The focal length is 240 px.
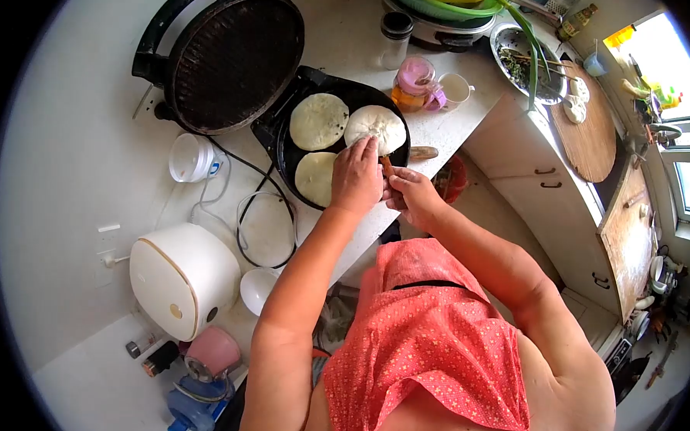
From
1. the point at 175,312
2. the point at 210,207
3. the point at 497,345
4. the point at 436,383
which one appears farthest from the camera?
the point at 210,207

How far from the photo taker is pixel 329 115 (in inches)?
19.50

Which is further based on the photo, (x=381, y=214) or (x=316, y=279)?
(x=381, y=214)

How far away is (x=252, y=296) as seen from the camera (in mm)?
575

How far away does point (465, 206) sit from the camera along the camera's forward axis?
56.96 inches

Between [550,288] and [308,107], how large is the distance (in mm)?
593

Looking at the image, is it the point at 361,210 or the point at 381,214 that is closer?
the point at 361,210

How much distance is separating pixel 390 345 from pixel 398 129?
40.4 cm

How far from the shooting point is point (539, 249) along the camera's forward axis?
3.817ft

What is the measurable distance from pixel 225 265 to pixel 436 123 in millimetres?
659

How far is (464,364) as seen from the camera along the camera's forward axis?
0.183 m

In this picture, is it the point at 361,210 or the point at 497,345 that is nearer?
the point at 497,345

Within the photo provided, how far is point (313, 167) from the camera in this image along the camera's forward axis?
1.696ft

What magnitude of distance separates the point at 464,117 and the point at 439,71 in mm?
148

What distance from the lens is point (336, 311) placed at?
46.53 inches

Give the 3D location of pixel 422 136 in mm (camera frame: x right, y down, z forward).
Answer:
(186, -195, 539)

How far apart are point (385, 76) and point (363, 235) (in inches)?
16.50

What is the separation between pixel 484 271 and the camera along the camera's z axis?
335 millimetres

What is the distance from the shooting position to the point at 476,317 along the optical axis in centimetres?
29.2

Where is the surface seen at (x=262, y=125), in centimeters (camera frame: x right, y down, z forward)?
(-19.9, -21.3, 51.6)

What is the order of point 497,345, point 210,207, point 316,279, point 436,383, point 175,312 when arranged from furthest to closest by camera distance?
1. point 210,207
2. point 175,312
3. point 316,279
4. point 497,345
5. point 436,383

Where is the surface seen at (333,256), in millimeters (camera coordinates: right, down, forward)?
(-19, 64, 369)

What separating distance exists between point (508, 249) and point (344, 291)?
1206 mm
